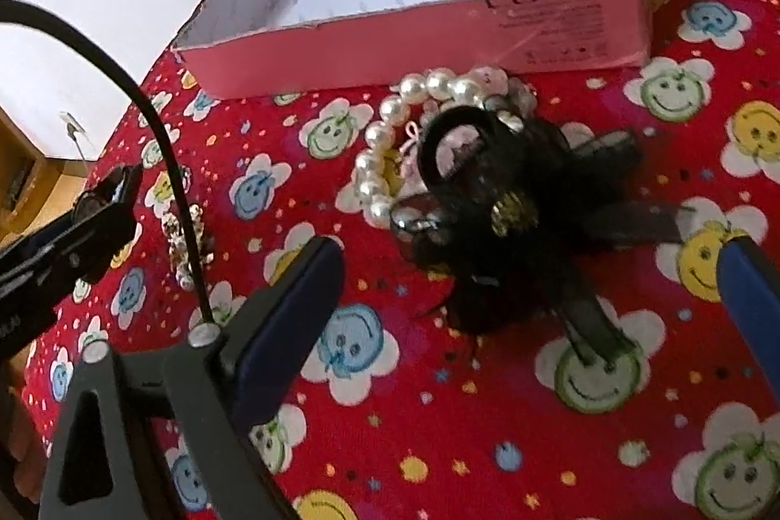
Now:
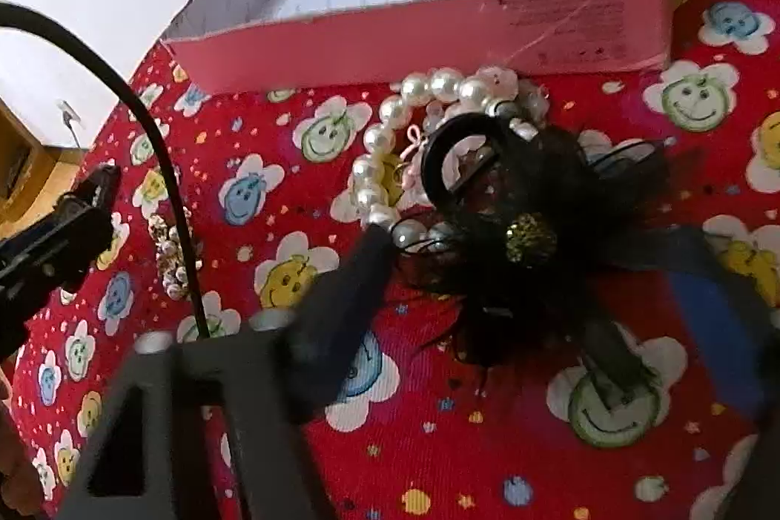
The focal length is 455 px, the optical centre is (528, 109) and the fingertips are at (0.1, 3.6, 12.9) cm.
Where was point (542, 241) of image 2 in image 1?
[525, 216]
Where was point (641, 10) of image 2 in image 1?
[620, 11]
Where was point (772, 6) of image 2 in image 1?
[749, 4]
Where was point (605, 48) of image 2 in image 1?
[587, 47]
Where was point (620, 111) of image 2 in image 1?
[602, 105]
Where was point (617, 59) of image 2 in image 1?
[599, 57]
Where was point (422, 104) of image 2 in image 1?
[419, 102]
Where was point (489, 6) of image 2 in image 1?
[479, 10]
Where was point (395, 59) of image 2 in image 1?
[393, 62]
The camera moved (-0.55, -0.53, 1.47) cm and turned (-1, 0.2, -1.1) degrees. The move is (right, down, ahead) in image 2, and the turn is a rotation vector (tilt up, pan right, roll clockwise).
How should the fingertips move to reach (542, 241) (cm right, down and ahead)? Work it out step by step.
In image 1: (525, 216)
Lens distortion: small
Without the rotation = (525, 216) rotated by (1, -0.2, 1.1) degrees = (521, 208)
Shift in y = 208 − 241 = -33 px
Pixels from centre = 208 − 109 = 99 px
Depth = (focal length × move down − pixels from centre × move ahead) ÷ shift = (455 × (-0.53) − 99 × 1.47) ÷ (-33) = (-241.15 − 145.53) ÷ (-33) = -386.68 ÷ (-33) = 11.7 cm
Right of the camera = (x − centre x) × depth ÷ focal length = (542 − 528) × 11.7 ÷ 455 = 0.4 cm
Down from the camera = (y − centre y) × depth ÷ focal length = (241 − 109) × 11.7 ÷ 455 = 3.4 cm
From the fingertips = (right, down, depth) − fingertips = (0.4, 3.4, 11.7) − (0.1, 3.6, 12.9) = (0.3, -0.2, -1.2) cm
Between the fingers? yes
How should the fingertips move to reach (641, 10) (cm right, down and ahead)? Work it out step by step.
In image 1: (620, 11)
Lens distortion: too large to triangulate
Estimated depth ≈ 16.6 cm
Right of the camera ≈ 4.3 cm
Down from the camera ≈ -3.7 cm
From the fingertips = (right, down, depth) − fingertips = (4.3, -3.7, 16.6) − (0.1, 3.6, 12.9) = (4.2, -7.3, 3.7) cm
Between the fingers? no
